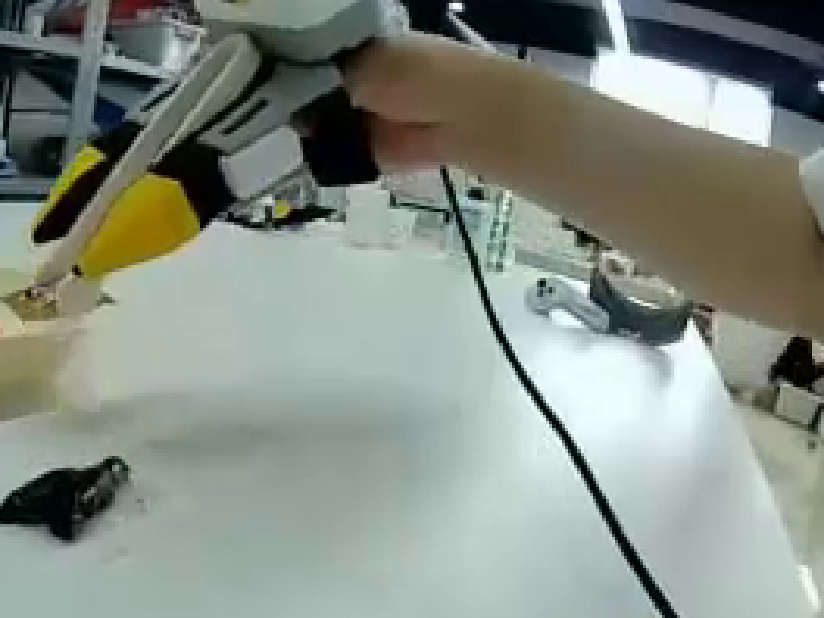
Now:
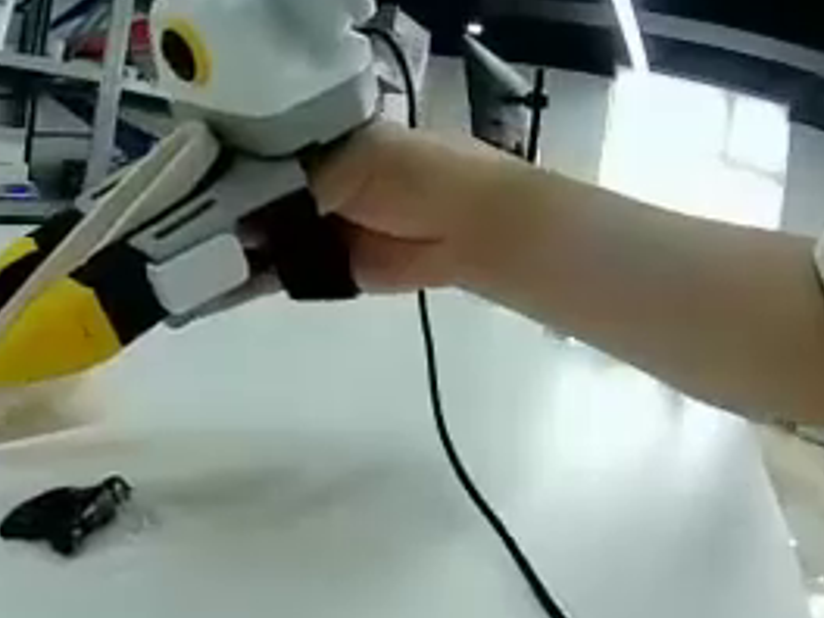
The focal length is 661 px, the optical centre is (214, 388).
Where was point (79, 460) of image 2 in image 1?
[74, 439]
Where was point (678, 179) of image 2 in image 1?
hidden
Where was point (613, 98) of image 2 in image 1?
[594, 78]
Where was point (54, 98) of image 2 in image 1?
[32, 74]
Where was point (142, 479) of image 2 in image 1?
[139, 457]
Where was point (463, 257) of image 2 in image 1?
moved
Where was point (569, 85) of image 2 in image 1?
[550, 65]
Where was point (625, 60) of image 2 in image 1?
[608, 42]
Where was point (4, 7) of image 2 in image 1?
out of view
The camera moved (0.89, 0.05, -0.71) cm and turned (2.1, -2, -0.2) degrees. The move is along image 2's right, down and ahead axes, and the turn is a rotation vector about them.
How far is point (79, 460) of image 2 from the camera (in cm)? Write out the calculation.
In image 1: (74, 439)
Lens distortion: small
With the camera's turn undone = (74, 439) rotated by (-2.1, 2, 0.2) degrees = (97, 463)
Disparity in x = 97 - 79 = 18 px
Pixels from centre = 97 - 214 = -117 px
Depth = (focal length * move right - pixels from centre * move ahead) / disparity = (661 * 0.89 - (-117) * (-0.71)) / 18 = (588.29 - 83.07) / 18 = 505.22 / 18 = 28.1 cm
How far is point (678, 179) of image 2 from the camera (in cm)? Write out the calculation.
In image 1: hidden, so can't triangulate
Depth by eye ≈ 407.5 cm
